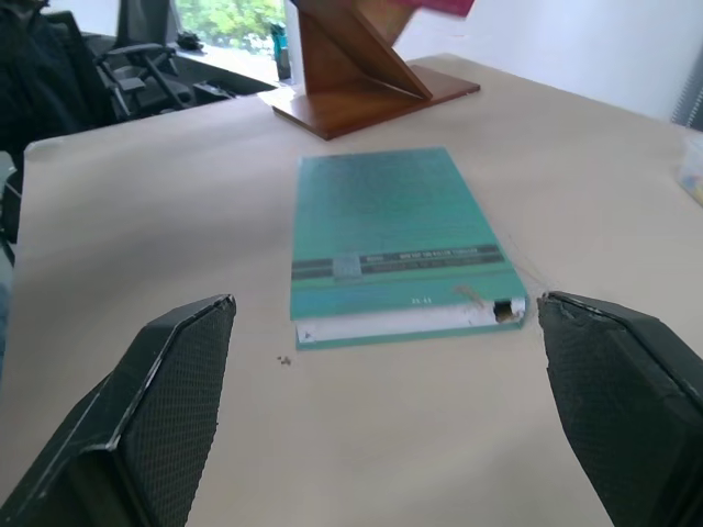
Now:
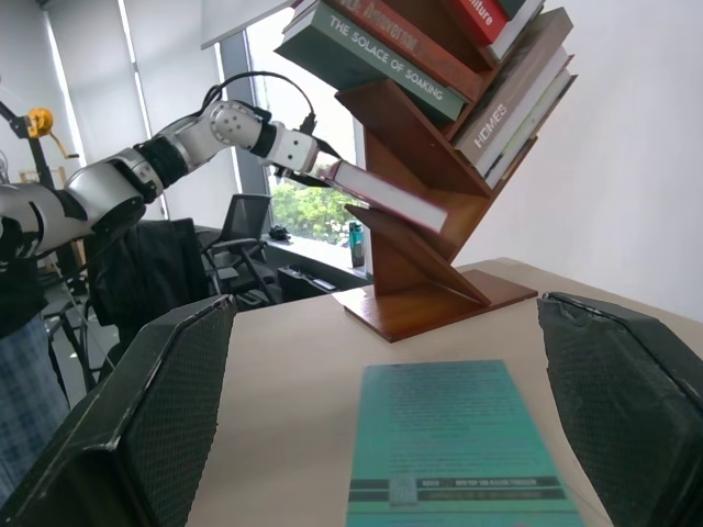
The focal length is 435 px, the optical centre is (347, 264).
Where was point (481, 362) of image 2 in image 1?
[423, 152]
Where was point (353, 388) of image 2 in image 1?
[288, 183]
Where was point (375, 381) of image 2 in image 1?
[312, 173]
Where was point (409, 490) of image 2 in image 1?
[353, 265]
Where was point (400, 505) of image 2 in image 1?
[344, 279]
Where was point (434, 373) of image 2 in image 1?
[374, 163]
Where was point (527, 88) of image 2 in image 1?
out of view
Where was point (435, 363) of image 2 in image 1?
[375, 155]
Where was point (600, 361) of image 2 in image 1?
on the gripper
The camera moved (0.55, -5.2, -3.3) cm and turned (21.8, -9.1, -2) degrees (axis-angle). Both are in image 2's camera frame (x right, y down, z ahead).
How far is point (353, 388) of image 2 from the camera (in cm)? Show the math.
In image 1: (288, 183)
Lens distortion: small
Without the rotation = (288, 183) rotated by (-21.8, 9.1, 2) degrees = (358, 350)
Disparity in y = 350 - 388 = -38 px
Pixels from centre = 350 - 264 = 86 px
Depth = (focal length * move down - pixels from centre * move ahead) / disparity = (435 * (-5.2) - 86 * (-3.3)) / (-38) = (-2262 - (-283.8)) / (-38) = -1978.2 / (-38) = 52.1 cm
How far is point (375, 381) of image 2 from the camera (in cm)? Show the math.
In image 1: (312, 173)
Lens distortion: small
Without the rotation = (312, 173) rotated by (-21.8, 9.1, 2) degrees = (382, 341)
Disparity in y = 341 - 381 = -40 px
Pixels from centre = 341 - 264 = 77 px
Depth = (focal length * move down - pixels from centre * move ahead) / disparity = (435 * (-5.2) - 77 * (-3.3)) / (-40) = (-2262 - (-254.1)) / (-40) = -2007.9 / (-40) = 50.2 cm
